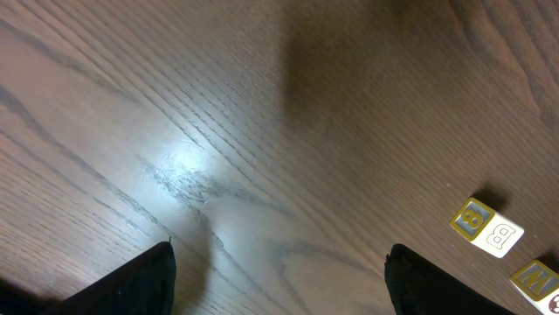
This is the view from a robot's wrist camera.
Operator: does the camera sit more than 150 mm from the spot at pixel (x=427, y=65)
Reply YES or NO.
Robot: YES
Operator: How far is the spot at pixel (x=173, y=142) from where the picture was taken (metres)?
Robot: Around 0.212 m.
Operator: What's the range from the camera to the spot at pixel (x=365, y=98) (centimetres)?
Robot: Around 20.9 cm.
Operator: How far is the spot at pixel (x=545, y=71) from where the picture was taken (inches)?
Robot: It's about 8.2 in away.
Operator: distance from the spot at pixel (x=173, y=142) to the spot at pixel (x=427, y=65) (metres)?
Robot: It comes to 0.195 m.
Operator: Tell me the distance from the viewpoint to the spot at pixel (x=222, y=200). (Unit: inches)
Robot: It's about 8.9 in away.
